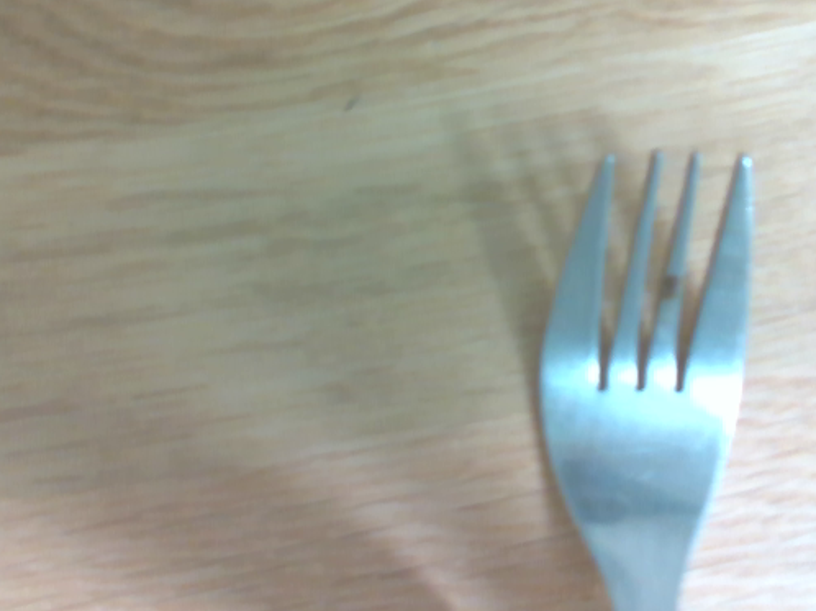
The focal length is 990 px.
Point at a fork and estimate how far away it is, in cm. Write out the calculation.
Location: (638, 429)
Edge pixels: (541, 377), (740, 395)
Size in the image = sqrt((740 - 541)**2 + (395 - 377)**2) = 200 px
Real size ~ 2.8 cm
Depth = focal length * real size / size in the image = 990 * 2.8 / 200 = 13.9 cm
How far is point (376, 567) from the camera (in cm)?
14.5
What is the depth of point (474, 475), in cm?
14.5
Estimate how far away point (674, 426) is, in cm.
14.1
